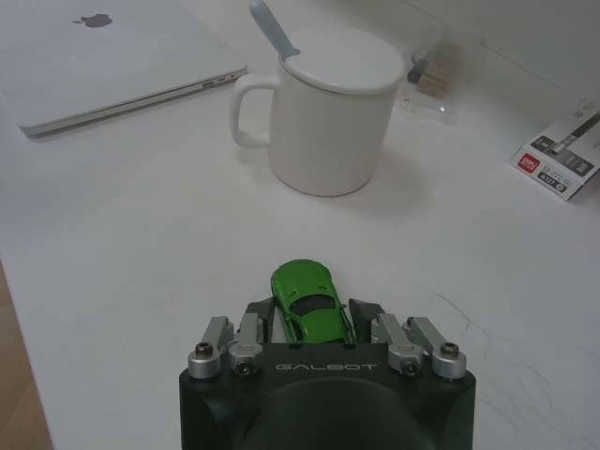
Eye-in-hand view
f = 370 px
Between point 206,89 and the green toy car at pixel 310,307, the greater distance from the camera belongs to point 206,89.
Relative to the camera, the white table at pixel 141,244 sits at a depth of two hundred forty-nine millimetres.
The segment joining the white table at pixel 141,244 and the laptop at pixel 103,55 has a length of two hundred thirty-three millimetres.
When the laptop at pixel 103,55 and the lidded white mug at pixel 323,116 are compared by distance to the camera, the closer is the lidded white mug.
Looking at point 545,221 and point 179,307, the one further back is point 545,221.
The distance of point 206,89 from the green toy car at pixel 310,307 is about two hundred sixty-one millimetres.
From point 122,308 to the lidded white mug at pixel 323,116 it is one hundred seventy-three millimetres.
